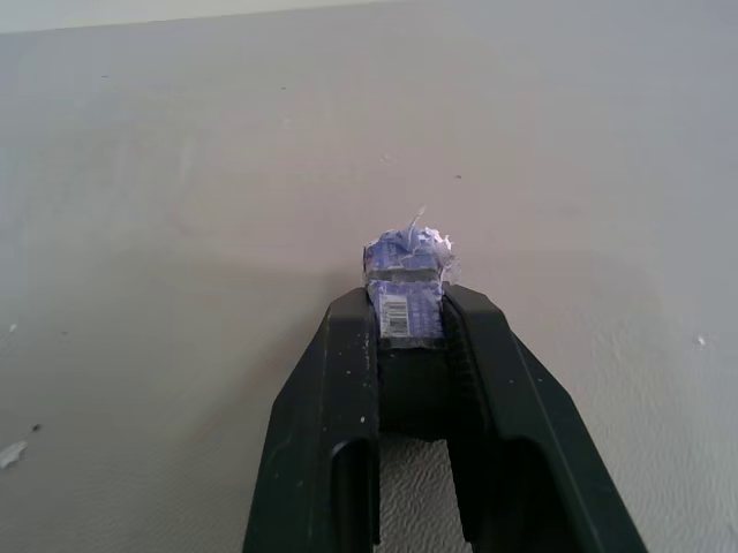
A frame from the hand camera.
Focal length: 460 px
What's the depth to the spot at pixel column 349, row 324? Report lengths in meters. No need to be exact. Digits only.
0.08

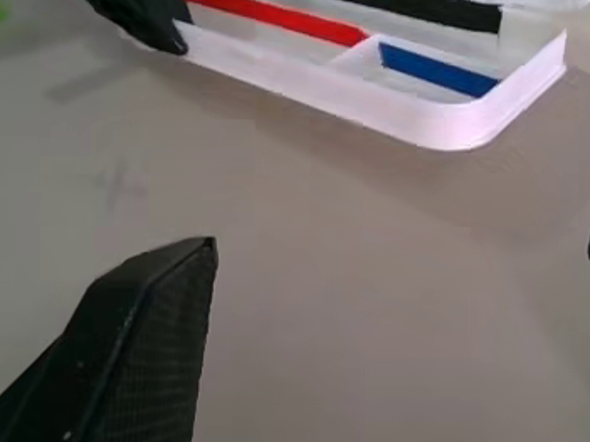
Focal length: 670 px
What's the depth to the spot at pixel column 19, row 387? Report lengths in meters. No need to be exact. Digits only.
0.07

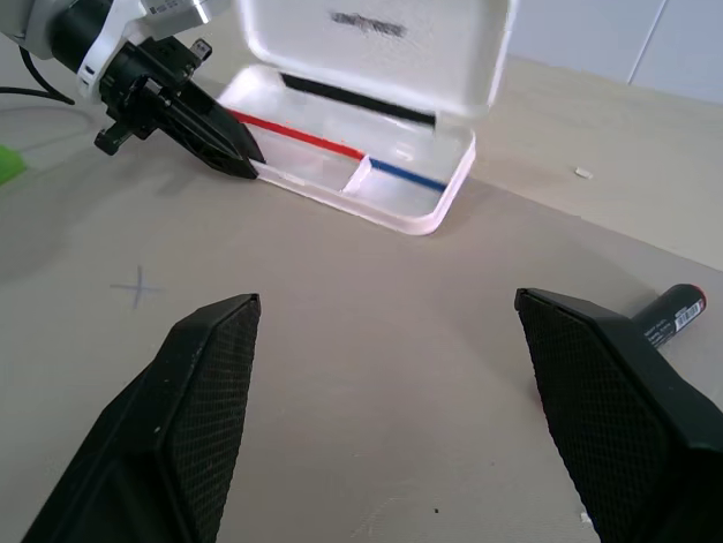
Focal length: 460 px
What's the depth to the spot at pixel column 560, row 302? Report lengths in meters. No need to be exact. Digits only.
0.09

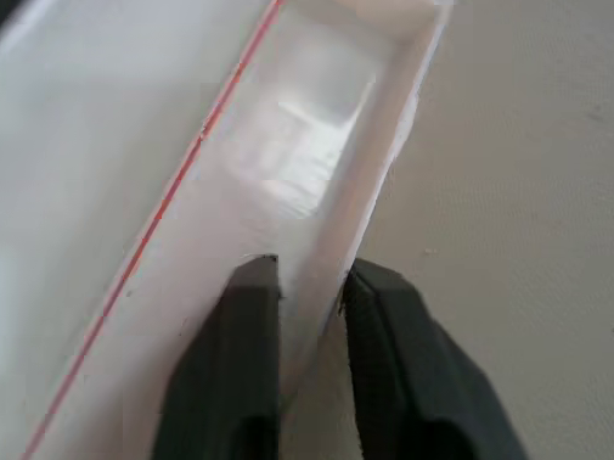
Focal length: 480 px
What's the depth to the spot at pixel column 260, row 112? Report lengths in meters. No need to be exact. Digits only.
0.12

